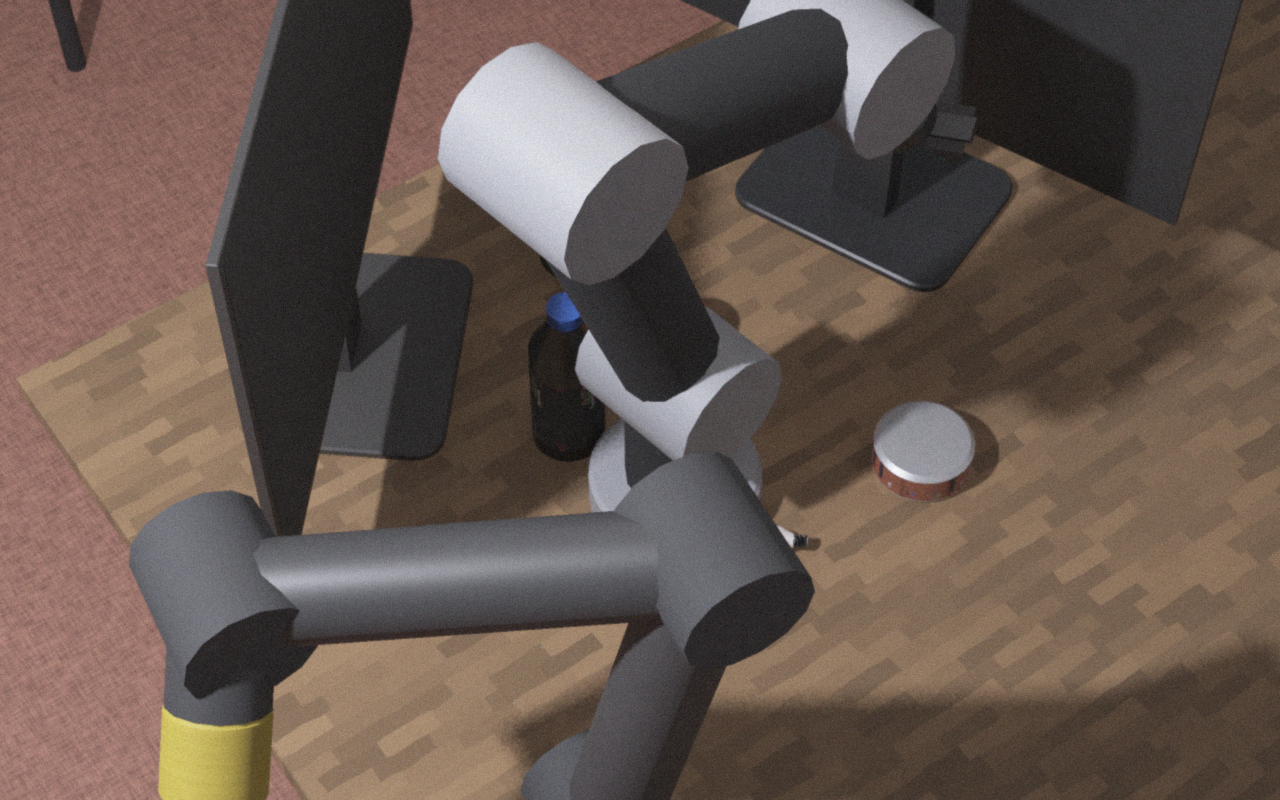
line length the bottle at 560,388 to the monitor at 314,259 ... 0.24 m.
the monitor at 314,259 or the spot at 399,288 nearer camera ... The monitor at 314,259.
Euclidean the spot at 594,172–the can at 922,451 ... 0.59 m.
